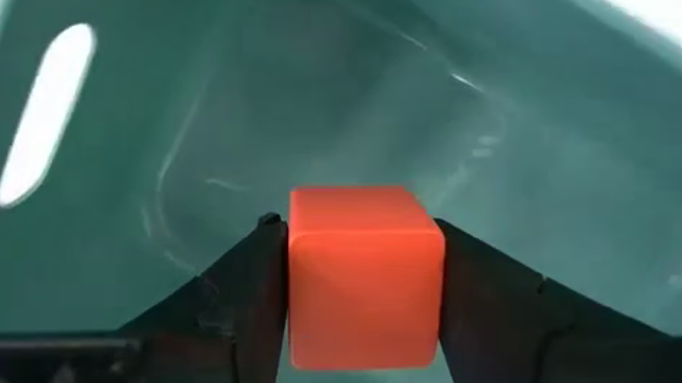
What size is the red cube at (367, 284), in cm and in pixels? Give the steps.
Actual size ≈ 4.0 cm
Edge pixels: (367, 186), (367, 369)
Apparent size = 369 − 186 = 183 px
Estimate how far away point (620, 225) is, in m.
0.158
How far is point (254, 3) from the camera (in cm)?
15.2
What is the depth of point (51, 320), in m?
0.132
